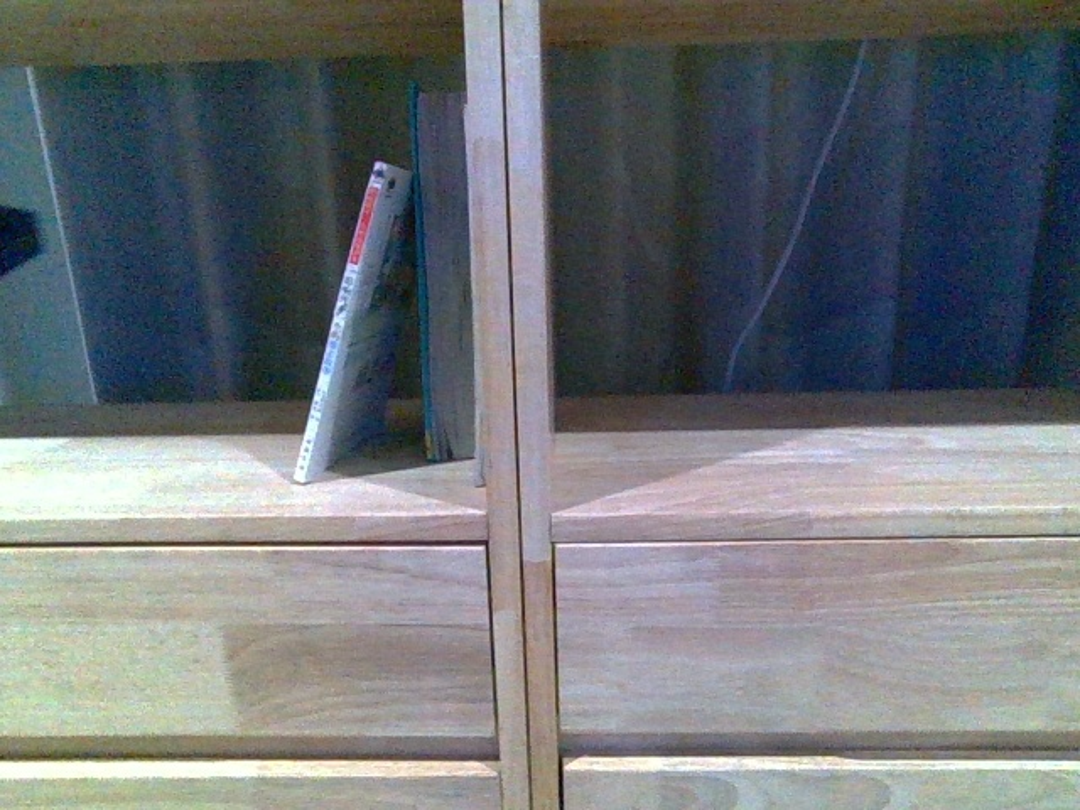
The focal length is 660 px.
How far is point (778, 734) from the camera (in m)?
0.41
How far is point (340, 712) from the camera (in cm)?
40.7
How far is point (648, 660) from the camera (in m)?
0.42
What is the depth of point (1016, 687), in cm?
39.7
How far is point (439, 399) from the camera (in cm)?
47.1
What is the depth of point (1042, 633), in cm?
40.4
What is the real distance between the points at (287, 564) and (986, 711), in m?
0.44
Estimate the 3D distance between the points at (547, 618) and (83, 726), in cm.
29.4
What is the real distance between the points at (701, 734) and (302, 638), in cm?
26.2
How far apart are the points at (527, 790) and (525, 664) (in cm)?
9.5
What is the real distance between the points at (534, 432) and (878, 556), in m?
0.21
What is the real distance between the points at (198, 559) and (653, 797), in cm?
33.9
